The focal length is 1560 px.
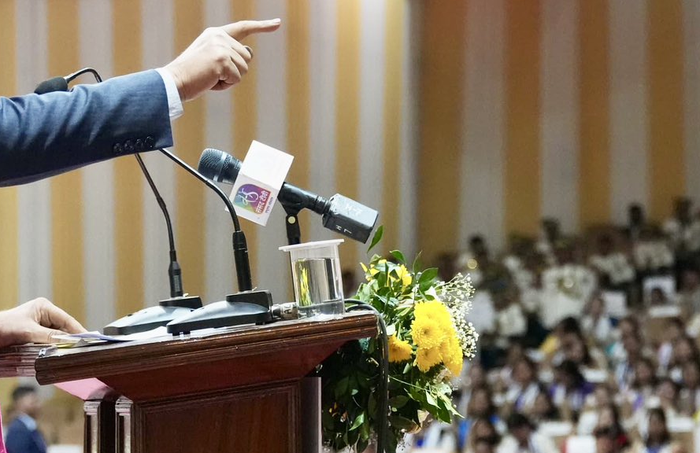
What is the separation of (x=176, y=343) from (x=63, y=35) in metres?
10.00

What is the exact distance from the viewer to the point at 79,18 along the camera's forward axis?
11.5 meters

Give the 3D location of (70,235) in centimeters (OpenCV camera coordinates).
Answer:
(-203, 7, 1141)

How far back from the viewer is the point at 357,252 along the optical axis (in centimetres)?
1352

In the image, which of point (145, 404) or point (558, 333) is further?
point (558, 333)

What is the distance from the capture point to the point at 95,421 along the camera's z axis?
1973mm

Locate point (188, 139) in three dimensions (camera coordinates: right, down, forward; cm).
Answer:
(-123, -66, 1194)

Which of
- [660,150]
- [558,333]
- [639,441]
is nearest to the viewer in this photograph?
[639,441]

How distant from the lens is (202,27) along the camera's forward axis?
12141mm

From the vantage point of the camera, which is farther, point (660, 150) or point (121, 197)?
point (660, 150)

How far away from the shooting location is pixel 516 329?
12639 mm

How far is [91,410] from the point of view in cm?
200

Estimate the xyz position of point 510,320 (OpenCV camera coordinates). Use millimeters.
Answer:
(1313, 769, 12718)

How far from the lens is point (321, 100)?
12.8 metres

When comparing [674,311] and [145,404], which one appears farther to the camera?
[674,311]

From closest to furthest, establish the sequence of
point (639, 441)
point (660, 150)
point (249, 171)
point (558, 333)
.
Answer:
point (249, 171)
point (639, 441)
point (558, 333)
point (660, 150)

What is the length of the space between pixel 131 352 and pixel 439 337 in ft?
1.70

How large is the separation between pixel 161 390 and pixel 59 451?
7.74 meters

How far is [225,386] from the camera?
181 cm

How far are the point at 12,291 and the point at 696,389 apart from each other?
4744mm

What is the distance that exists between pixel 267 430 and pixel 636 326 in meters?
9.31

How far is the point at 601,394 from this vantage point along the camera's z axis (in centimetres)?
926

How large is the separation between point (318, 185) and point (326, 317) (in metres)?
11.1
